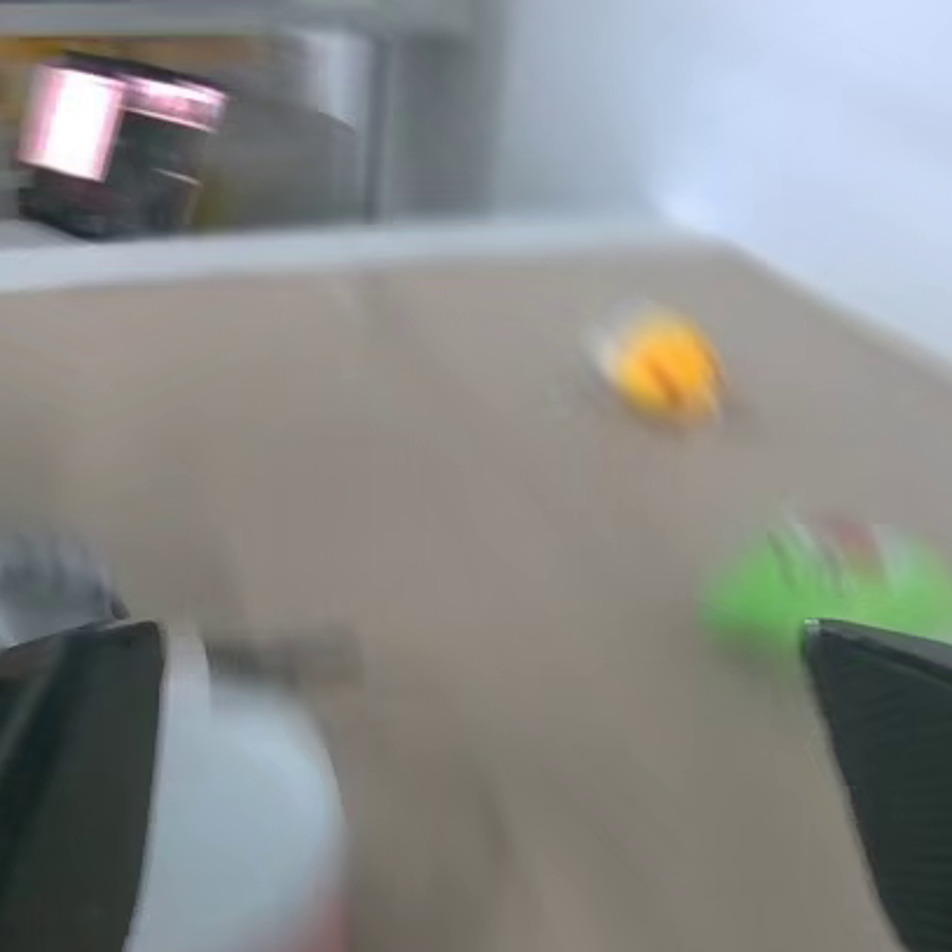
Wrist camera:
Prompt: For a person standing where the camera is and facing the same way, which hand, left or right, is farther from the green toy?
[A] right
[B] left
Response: [B]

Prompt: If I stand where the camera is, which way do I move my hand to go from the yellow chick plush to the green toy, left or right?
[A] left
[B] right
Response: [B]

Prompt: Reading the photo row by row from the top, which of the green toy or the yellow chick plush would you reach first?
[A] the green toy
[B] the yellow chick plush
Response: [B]

